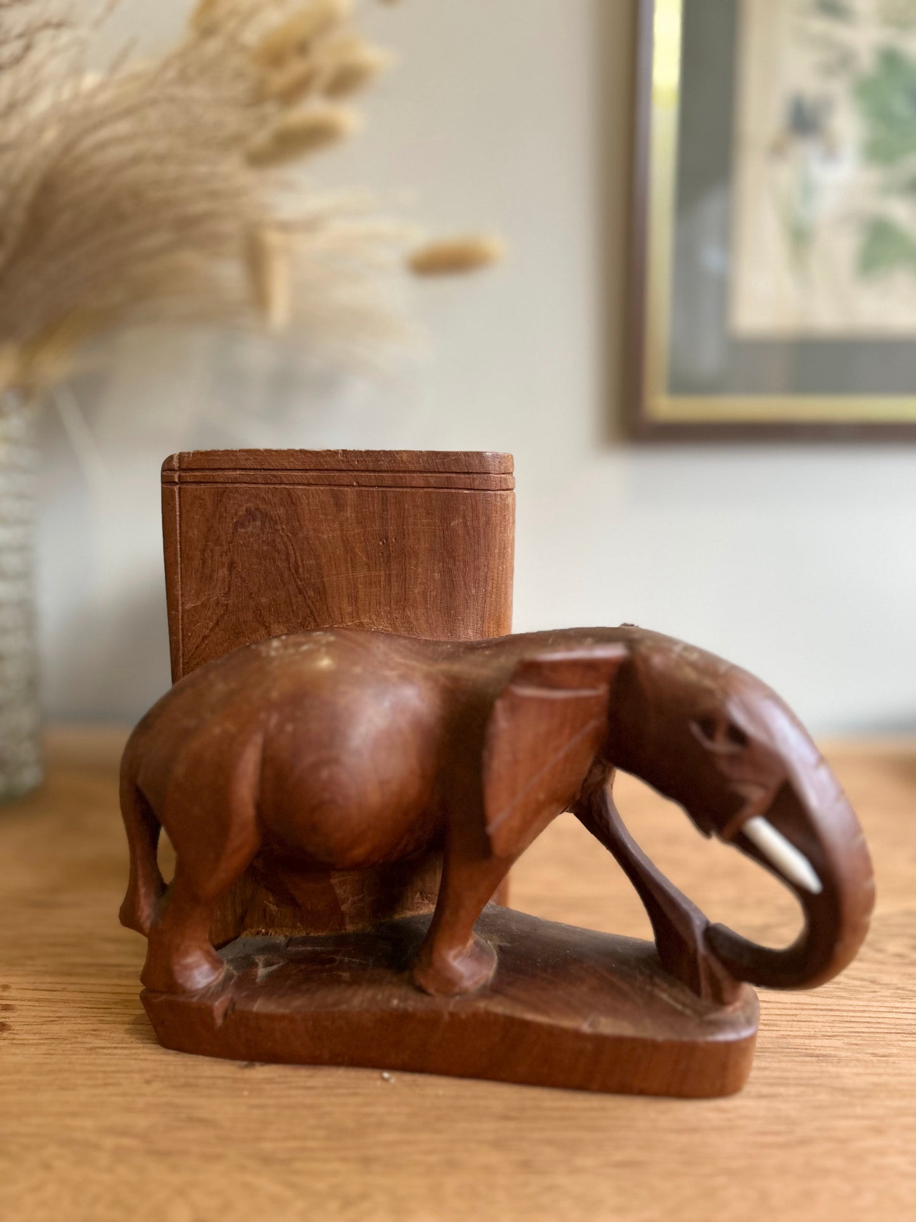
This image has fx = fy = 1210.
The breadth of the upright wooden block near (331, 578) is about 9.1 cm.
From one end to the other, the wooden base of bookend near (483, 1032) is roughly 14.2 cm.
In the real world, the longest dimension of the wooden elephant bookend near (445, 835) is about 17.2 cm.
